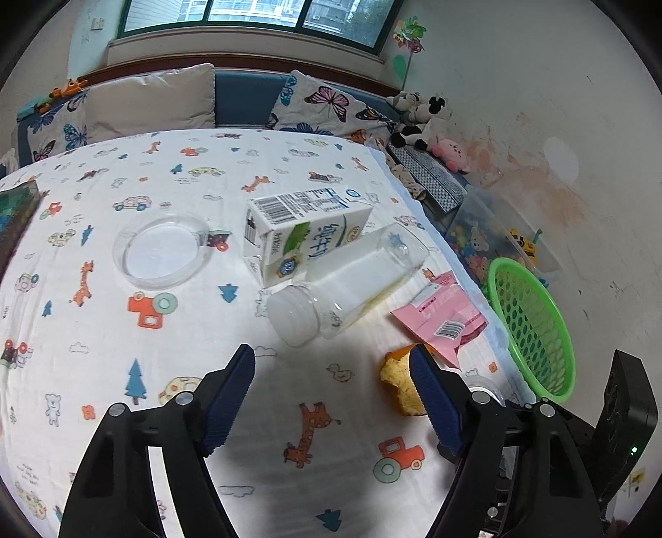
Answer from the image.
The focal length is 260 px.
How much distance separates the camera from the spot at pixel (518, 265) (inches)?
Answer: 15.1
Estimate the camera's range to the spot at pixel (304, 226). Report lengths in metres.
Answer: 0.182
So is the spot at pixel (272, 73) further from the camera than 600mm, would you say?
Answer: Yes.
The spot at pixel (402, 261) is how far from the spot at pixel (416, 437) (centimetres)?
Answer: 18.5
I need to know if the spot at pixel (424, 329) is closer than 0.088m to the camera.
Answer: No.
